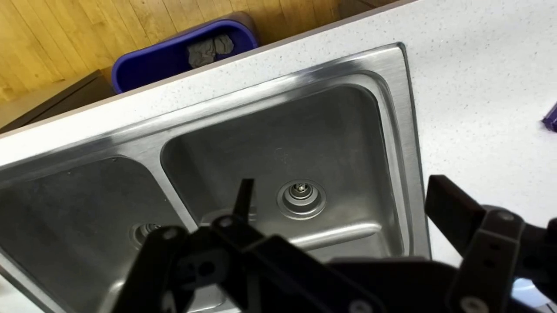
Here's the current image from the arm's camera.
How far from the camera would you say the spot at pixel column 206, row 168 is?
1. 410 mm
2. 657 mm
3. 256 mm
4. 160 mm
2
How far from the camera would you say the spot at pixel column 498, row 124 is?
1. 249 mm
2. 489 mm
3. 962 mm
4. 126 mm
2
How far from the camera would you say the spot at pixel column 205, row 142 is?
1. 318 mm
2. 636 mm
2
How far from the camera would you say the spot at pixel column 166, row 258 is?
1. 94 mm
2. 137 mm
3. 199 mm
1
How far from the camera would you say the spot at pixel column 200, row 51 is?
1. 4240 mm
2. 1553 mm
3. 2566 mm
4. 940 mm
4
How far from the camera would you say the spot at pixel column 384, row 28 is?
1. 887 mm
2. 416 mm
2
